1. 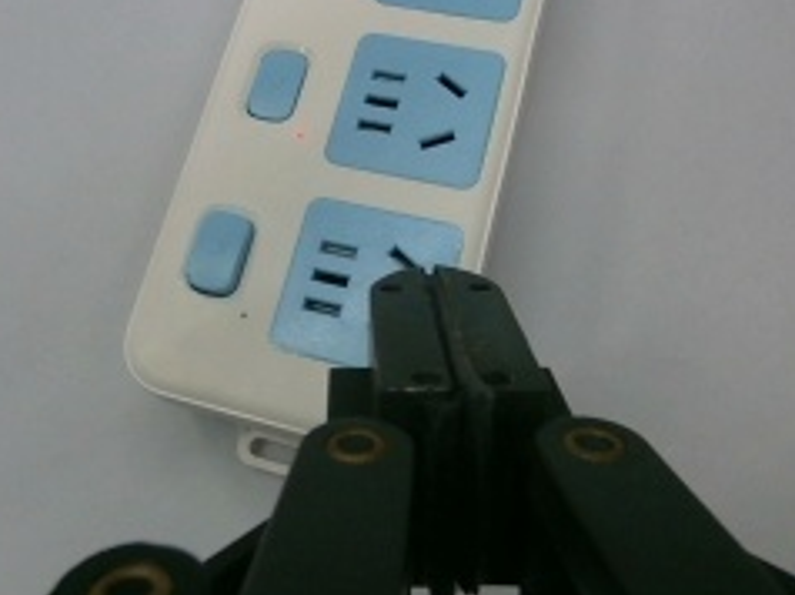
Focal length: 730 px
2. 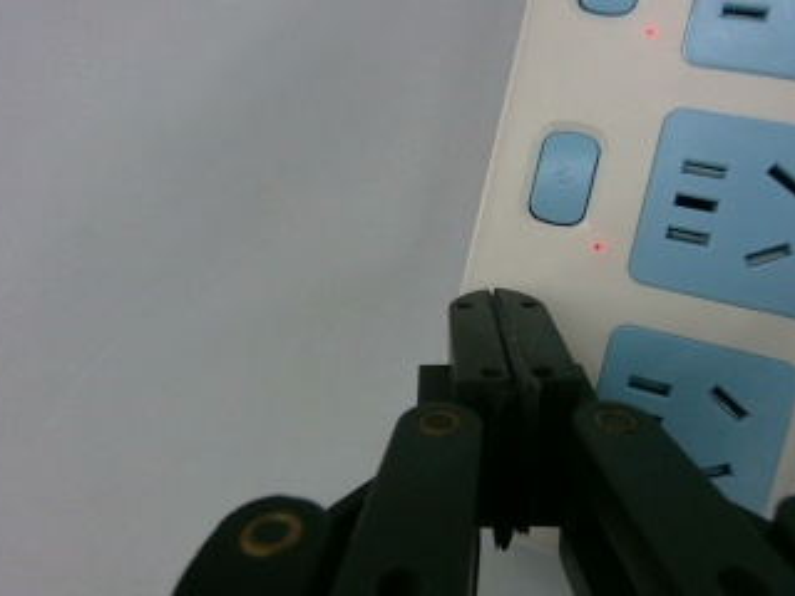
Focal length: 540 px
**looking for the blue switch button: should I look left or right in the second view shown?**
right

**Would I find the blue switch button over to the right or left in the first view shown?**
left

